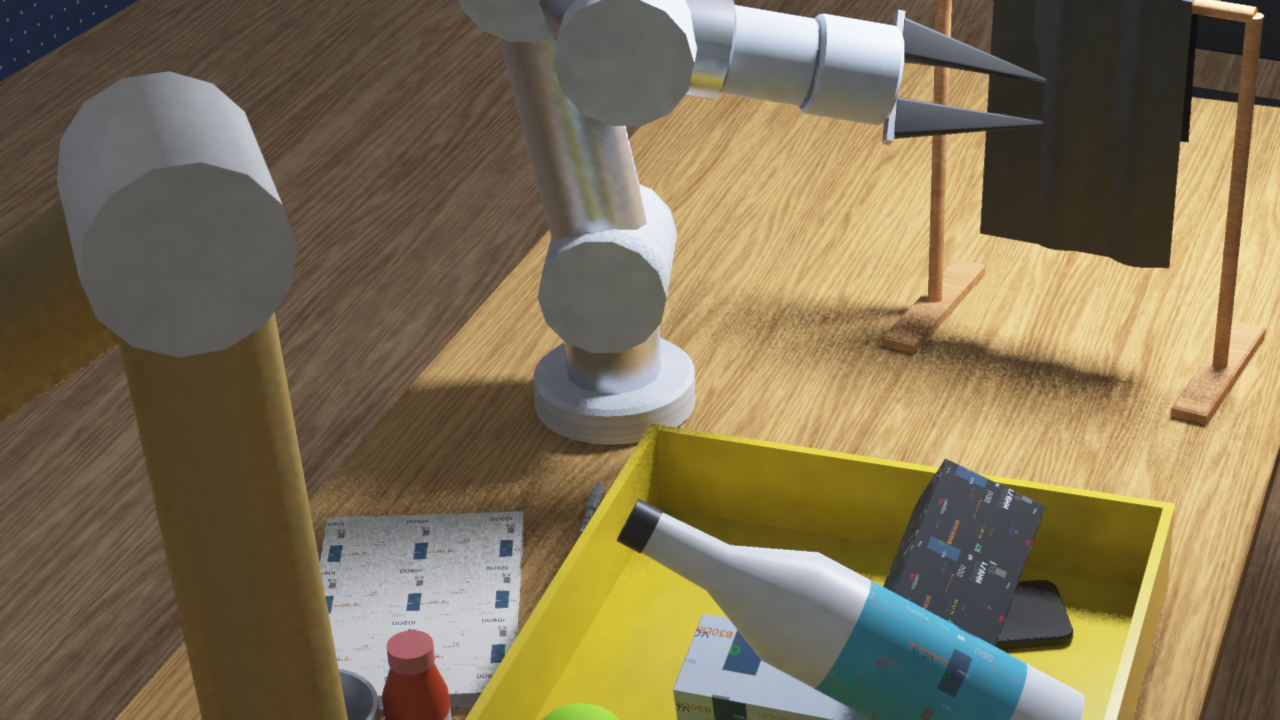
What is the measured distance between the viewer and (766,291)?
2.197m

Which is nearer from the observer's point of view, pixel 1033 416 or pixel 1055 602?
pixel 1055 602

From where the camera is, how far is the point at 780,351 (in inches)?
82.85

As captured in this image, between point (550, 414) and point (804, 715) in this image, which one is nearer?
point (804, 715)

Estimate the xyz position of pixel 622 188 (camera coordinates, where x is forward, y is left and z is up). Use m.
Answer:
(1.906, 0.014, 0.135)

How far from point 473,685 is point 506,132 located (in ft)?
10.002

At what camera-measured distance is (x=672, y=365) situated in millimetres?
2022

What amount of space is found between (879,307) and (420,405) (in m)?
0.424

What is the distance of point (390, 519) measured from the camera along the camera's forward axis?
188.0 cm

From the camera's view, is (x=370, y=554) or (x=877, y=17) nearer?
(x=370, y=554)

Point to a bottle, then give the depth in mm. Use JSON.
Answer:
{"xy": [851, 632], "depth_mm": 1473}

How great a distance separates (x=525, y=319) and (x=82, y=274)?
122.6 centimetres

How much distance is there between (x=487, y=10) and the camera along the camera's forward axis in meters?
1.805

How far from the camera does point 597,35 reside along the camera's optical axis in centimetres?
175.1

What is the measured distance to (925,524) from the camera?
160.8 centimetres

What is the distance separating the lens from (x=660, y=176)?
7.896ft

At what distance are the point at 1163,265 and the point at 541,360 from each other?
0.523 metres

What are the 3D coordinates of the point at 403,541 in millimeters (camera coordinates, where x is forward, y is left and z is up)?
(1853, 181, -139)
